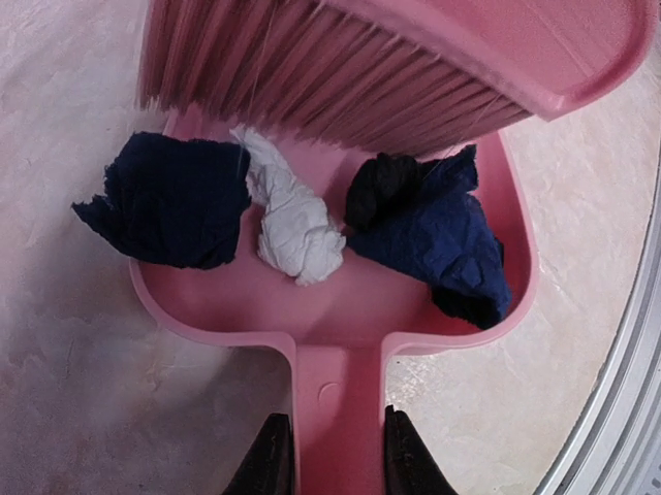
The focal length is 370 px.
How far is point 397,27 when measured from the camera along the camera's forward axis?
0.218 feet

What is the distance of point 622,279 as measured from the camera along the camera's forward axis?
16.2 cm

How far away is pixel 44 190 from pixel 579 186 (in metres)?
0.276

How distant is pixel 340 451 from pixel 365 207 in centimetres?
7.7

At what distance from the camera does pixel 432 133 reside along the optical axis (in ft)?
0.375

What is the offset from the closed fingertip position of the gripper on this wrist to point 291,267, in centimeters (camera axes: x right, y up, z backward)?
(-1.5, 4.4, -3.2)

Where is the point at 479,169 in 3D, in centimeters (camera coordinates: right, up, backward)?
(6.5, 3.5, -15.0)

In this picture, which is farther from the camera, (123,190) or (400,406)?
(400,406)

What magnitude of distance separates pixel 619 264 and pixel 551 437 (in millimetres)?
104

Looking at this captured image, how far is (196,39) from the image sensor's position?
7.6 centimetres

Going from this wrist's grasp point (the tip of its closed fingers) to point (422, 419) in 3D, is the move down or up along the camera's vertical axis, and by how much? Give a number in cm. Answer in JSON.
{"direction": "down", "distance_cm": 1.9}

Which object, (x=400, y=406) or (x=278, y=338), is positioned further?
(x=400, y=406)

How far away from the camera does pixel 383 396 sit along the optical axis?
0.084 meters

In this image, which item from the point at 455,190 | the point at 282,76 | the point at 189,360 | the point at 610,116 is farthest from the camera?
the point at 610,116

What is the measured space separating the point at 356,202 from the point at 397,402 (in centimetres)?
8.0

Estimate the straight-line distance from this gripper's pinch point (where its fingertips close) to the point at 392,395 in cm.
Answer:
4.8

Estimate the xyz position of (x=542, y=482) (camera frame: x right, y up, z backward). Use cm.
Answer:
(10.5, -11.6, -13.4)

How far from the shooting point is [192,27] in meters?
0.072

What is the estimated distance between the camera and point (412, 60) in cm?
7.8

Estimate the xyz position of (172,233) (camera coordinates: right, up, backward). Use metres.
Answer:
(-0.046, 0.004, -0.100)

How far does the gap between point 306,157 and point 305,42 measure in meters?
0.073

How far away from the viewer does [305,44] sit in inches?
2.97

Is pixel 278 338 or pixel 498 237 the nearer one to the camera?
pixel 278 338

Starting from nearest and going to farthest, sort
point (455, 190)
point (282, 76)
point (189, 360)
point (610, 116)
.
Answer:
point (282, 76), point (455, 190), point (189, 360), point (610, 116)

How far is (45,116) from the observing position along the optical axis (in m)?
0.140

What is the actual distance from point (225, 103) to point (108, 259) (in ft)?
0.277

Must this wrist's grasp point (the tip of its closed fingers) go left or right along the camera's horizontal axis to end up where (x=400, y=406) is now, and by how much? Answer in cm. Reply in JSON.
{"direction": "right", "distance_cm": 2.6}
